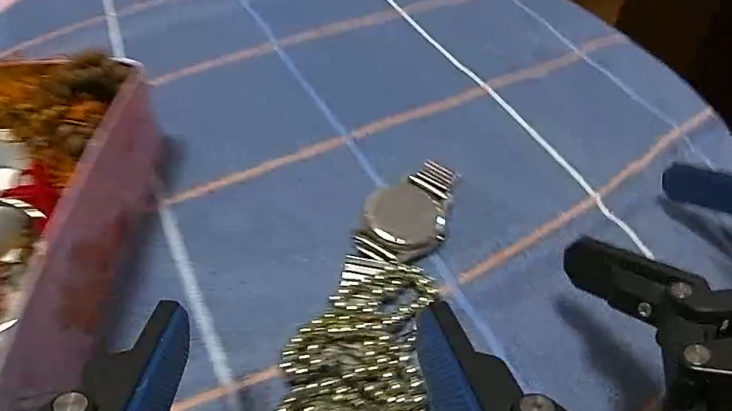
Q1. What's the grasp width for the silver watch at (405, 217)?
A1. ~34 mm.

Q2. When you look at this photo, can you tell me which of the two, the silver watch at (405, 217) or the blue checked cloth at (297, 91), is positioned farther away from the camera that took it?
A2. The blue checked cloth.

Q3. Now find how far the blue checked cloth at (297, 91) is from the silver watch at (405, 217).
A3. ~100 mm.

